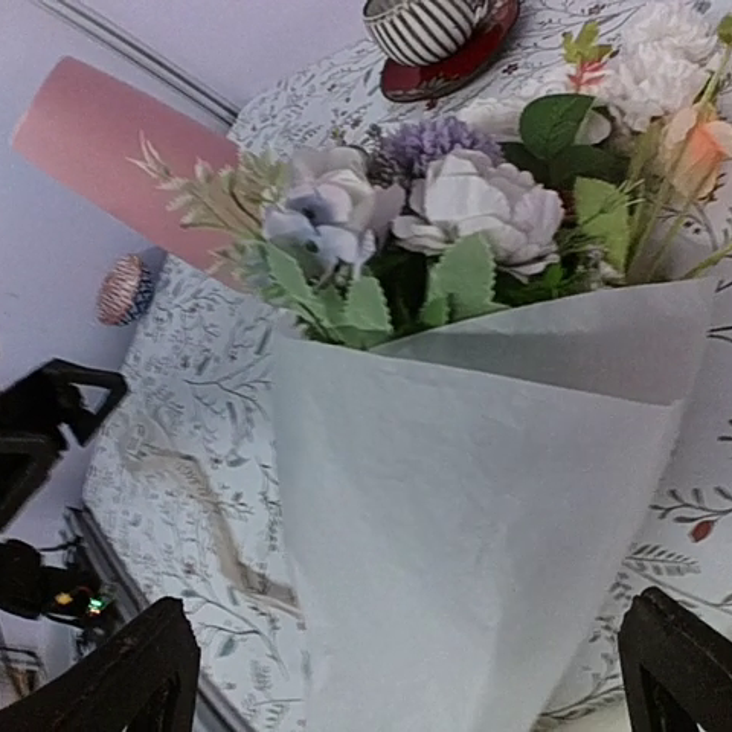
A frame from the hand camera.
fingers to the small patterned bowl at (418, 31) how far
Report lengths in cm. Around 43.3 cm, I'd say.
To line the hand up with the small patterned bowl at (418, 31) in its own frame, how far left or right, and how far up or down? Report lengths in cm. The in-plane displacement from the gripper axis to the small patterned bowl at (418, 31) amounts to 1.4 cm to the right and 17.9 cm up.
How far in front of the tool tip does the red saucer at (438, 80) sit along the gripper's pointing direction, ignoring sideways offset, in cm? Still 41.7 cm.
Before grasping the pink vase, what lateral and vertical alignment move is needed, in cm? Shift it 23.4 cm to the left and 12.1 cm up.
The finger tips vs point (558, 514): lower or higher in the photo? In the photo, the finger tips appear lower than point (558, 514).
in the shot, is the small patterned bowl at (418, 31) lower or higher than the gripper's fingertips The small patterned bowl at (418, 31) is higher in the shot.
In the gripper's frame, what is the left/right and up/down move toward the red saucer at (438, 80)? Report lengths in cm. To center the red saucer at (438, 80) on the tool axis, the gripper moves 3.3 cm to the right and 13.8 cm up.
